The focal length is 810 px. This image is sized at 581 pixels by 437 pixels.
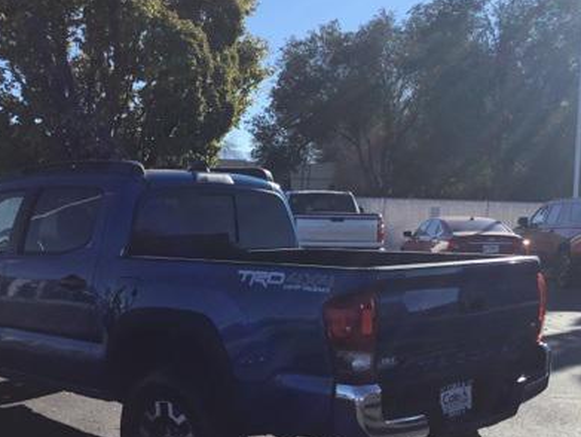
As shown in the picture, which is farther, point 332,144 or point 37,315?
point 332,144

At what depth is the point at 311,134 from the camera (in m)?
43.2

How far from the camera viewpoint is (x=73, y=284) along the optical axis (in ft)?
16.7

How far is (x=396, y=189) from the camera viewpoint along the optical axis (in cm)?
4435

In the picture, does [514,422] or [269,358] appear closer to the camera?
[269,358]

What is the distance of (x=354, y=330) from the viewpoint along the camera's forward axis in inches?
150

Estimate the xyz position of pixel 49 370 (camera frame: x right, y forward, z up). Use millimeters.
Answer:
(-1610, 5275, -1019)

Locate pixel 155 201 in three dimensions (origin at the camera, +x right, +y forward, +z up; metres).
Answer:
(-0.88, 5.22, 0.11)

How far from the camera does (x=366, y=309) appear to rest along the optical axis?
3.81m

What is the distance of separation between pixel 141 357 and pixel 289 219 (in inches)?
75.0

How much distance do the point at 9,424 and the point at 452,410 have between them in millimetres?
3653

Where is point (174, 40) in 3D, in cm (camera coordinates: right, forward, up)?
(-242, 1693, 370)

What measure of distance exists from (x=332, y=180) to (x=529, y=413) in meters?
43.4

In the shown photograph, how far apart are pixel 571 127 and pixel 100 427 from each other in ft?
122

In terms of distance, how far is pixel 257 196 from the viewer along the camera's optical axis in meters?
6.01

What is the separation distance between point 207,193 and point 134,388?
4.98 ft

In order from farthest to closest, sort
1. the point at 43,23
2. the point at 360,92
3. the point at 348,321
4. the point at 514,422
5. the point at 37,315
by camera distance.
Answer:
1. the point at 360,92
2. the point at 43,23
3. the point at 514,422
4. the point at 37,315
5. the point at 348,321

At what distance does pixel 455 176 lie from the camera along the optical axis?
4214 centimetres

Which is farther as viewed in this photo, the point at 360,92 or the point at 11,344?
the point at 360,92

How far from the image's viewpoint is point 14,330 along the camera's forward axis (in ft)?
18.1

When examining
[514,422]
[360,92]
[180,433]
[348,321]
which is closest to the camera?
[348,321]

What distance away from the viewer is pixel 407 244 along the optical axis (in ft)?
62.5

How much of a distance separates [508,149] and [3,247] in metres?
36.9
